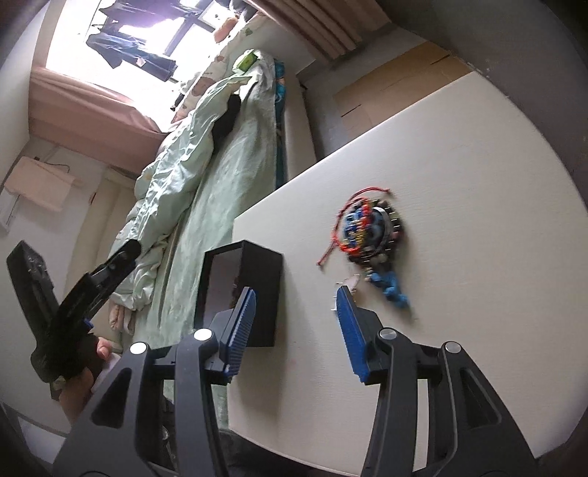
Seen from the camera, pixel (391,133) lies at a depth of 21.7 cm.
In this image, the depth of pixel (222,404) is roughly 27.6 cm.
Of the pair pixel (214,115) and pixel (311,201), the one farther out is pixel (214,115).
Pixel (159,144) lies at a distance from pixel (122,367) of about 211.7 cm.
